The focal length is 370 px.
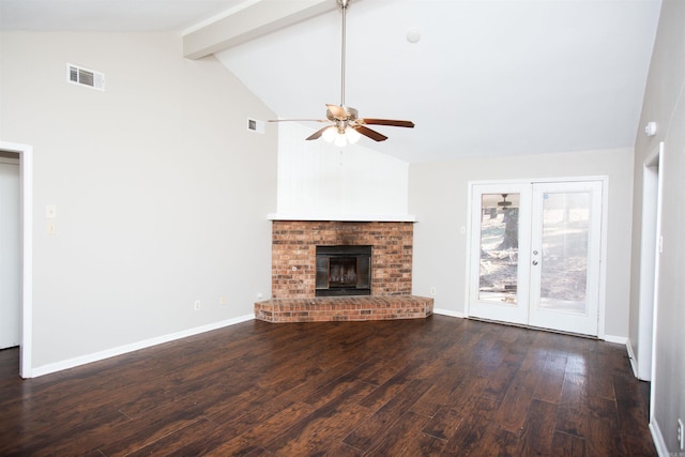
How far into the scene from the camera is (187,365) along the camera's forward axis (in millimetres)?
3498

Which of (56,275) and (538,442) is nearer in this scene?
(538,442)

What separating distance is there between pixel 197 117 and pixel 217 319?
2.51 m

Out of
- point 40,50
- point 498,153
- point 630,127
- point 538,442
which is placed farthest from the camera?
point 498,153

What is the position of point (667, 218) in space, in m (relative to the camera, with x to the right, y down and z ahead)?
(2.04, -0.06, 2.32)

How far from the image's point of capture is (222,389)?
302 centimetres

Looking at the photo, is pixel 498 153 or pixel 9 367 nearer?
pixel 9 367

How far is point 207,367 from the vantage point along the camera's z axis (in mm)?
3455

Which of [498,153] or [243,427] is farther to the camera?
[498,153]

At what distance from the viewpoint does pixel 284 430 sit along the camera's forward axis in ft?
7.97

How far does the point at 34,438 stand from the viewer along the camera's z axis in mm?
2295

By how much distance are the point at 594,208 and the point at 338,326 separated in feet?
11.7

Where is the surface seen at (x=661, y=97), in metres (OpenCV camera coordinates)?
(2.27, -0.93, 2.62)

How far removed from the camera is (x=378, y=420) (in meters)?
2.58

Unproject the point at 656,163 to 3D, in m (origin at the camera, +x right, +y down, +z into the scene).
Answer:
(2.68, -0.56, 3.14)

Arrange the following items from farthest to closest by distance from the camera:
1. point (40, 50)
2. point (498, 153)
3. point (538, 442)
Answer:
point (498, 153)
point (40, 50)
point (538, 442)

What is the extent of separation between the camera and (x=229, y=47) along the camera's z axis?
3928mm

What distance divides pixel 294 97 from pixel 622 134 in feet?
12.7

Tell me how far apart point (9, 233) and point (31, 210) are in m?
1.03

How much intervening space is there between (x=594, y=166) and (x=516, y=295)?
6.32 feet

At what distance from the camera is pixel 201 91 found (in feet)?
14.4

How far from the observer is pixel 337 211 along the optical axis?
5.65 m

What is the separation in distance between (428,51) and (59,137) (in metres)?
3.45
